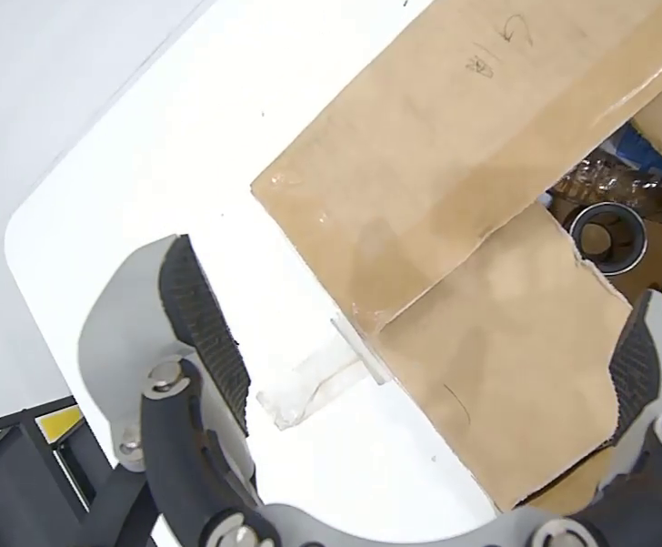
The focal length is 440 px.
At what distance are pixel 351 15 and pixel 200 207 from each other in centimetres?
24.9

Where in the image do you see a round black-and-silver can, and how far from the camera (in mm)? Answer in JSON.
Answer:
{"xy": [608, 235], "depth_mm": 294}

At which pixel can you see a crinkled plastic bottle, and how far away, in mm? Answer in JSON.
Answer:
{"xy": [632, 187], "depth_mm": 293}

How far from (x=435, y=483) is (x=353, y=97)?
1.113ft

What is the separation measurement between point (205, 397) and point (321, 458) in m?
0.377

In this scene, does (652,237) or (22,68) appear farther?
(22,68)

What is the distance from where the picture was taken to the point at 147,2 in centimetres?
130.9

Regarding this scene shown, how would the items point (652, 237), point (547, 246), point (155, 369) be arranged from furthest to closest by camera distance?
point (652, 237) → point (547, 246) → point (155, 369)

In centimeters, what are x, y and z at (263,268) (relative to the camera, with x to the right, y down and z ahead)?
(-6.8, -0.6, 45.8)

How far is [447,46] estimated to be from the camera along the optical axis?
22.2cm

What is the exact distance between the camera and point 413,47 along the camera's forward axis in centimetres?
23.0

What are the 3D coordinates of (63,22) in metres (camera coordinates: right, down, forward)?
(-0.850, -0.795, 1.437)

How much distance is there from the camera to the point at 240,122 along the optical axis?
0.465m

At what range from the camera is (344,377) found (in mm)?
426

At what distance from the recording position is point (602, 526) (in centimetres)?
5.9

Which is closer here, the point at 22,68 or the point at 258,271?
the point at 258,271

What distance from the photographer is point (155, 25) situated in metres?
1.300

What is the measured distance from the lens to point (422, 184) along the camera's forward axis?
22.8 cm

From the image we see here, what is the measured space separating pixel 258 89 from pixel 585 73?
0.341m
